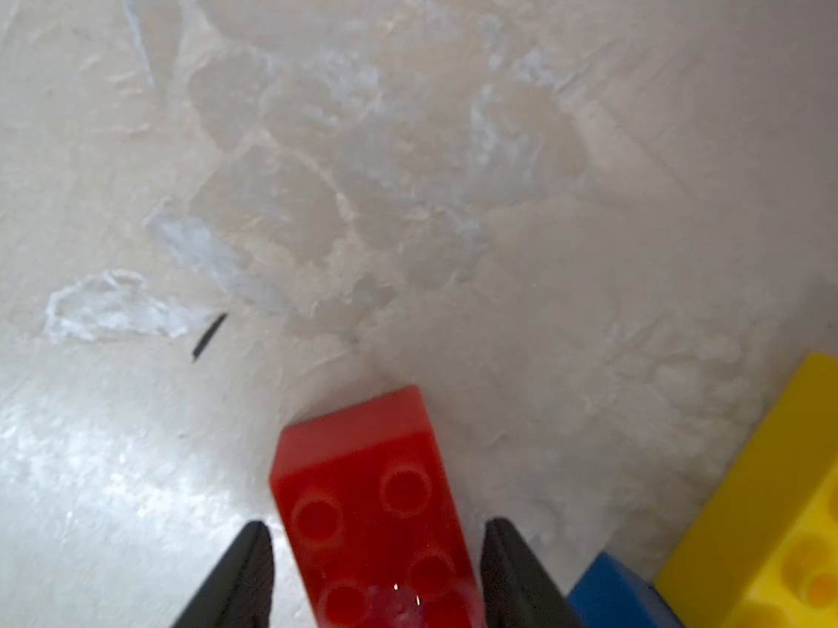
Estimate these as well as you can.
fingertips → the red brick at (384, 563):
0.2 in
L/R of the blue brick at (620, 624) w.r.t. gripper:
Right
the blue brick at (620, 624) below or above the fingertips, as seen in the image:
Below
